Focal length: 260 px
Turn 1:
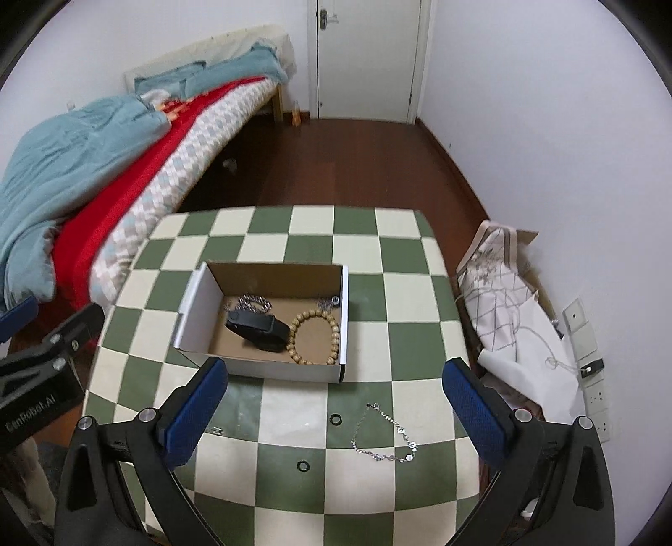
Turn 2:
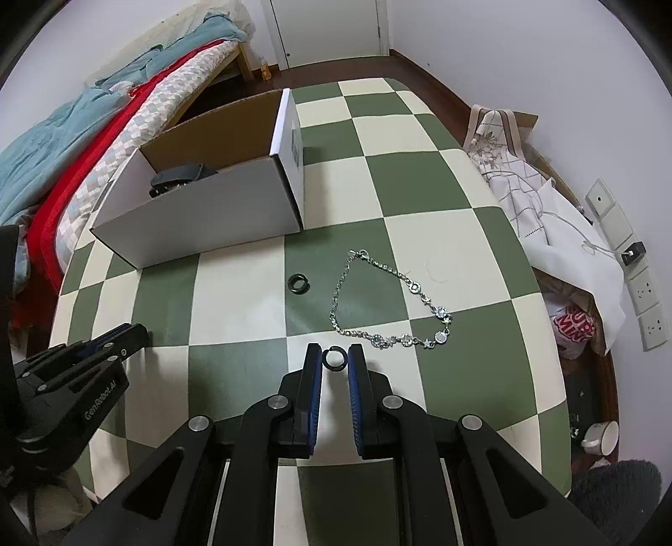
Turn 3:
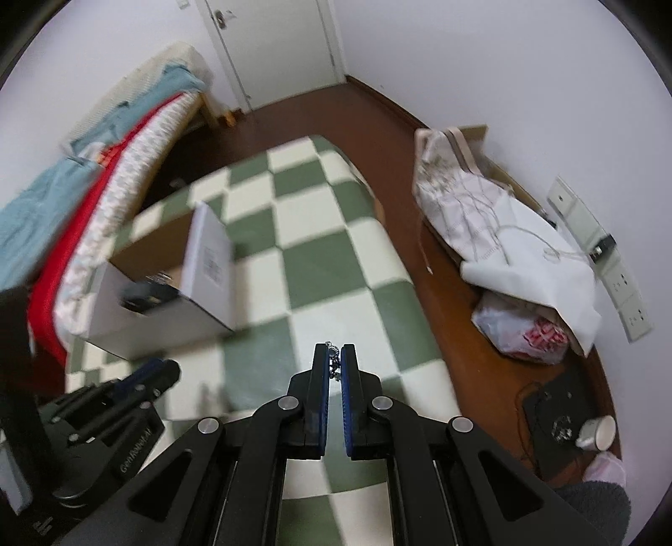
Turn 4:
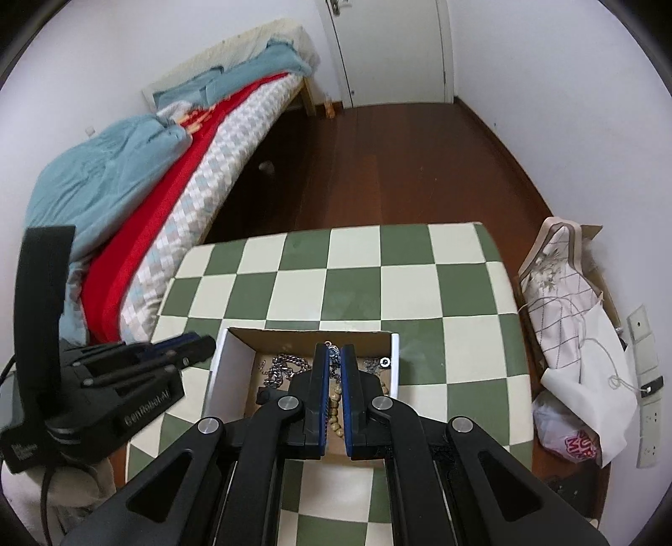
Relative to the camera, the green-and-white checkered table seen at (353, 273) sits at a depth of 0.354 m.
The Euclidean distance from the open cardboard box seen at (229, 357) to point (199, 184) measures 0.555 m.
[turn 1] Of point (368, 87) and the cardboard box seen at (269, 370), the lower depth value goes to the cardboard box seen at (269, 370).
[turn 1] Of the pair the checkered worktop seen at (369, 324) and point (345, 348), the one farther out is the checkered worktop seen at (369, 324).
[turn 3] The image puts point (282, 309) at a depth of 0.237 m.
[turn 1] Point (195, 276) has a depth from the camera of 0.377 m.
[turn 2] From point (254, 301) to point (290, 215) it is 0.064 m.
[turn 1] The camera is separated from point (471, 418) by 0.076 m.
